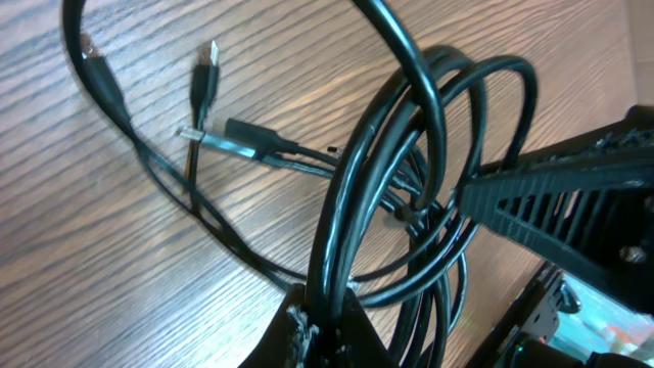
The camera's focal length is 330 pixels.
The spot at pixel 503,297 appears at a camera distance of 430 millimetres.
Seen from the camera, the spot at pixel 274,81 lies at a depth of 245 millimetres.
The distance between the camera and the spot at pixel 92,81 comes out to 187 millimetres.
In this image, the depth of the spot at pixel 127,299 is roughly 204 millimetres.
